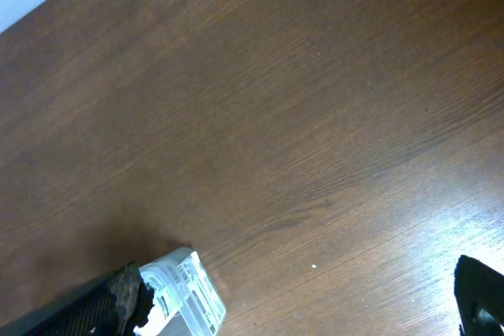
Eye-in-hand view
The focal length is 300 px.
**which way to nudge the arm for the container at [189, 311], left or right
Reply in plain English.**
To reach the container at [189, 311], the hand has to go left.

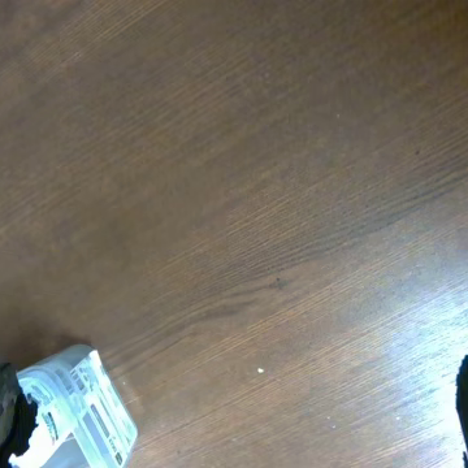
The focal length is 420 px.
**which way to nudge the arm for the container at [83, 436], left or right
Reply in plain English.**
To reach the container at [83, 436], the hand has to go left.

